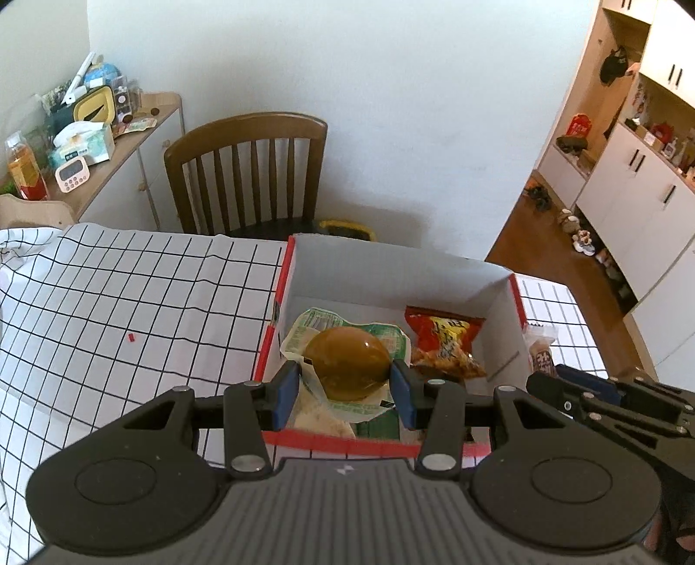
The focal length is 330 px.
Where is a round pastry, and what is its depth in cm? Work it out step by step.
Location: (351, 361)
Edge pixels: (330, 328), (370, 394)
Size in the image = √((370 - 330)² + (394 - 328)²) = 77 px
Actual size ≈ 3.6 cm
Distance from the camera = focal length × actual size / size in the image = 330 × 3.6 / 77 = 15.4 cm
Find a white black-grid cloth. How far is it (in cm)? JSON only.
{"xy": [112, 318], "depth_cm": 37.1}
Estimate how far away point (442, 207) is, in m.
1.222
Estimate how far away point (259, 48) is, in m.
0.736
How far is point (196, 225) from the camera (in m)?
0.882
